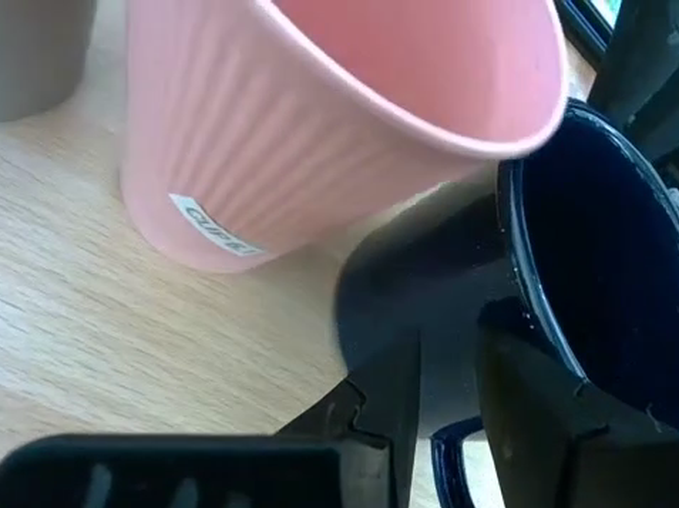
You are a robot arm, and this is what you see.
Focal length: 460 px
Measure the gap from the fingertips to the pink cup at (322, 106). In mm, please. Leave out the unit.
66
